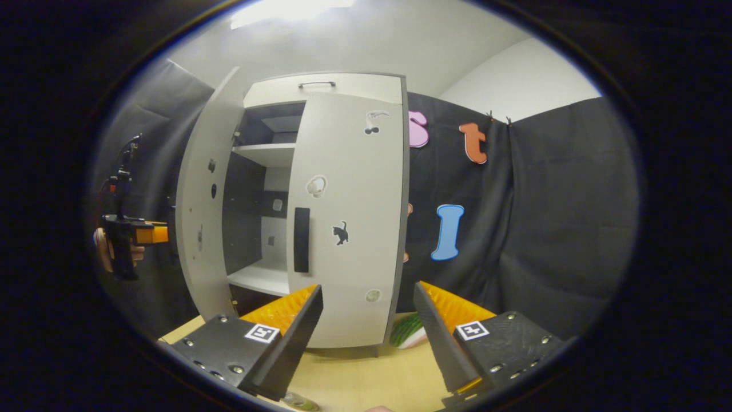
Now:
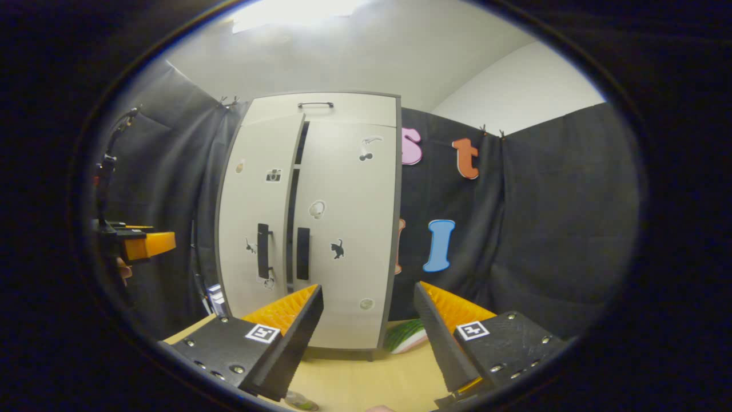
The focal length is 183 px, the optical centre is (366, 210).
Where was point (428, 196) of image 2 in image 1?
[435, 180]
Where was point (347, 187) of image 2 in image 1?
[351, 165]
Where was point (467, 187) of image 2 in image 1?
[475, 172]
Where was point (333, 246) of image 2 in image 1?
[335, 230]
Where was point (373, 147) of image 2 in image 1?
[379, 122]
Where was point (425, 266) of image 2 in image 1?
[434, 254]
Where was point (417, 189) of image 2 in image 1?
[424, 173]
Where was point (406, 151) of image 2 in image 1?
[412, 132]
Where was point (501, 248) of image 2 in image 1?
[511, 236]
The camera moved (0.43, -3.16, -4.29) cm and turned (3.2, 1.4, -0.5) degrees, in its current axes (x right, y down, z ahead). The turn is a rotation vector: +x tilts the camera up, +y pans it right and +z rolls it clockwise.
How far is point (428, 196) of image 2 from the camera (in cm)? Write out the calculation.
Match in image 1: (435, 180)
Lens distortion: small
With the camera's turn undone = (435, 180) rotated by (-3.2, -1.4, 0.5) degrees = (430, 191)
Shift in y = 191 - 196 = -5 px, too small to triangulate
Estimated depth ≈ 85.3 cm
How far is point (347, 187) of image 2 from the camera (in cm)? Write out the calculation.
Match in image 1: (351, 165)
Lens distortion: too large to triangulate
Estimated depth ≈ 45.4 cm
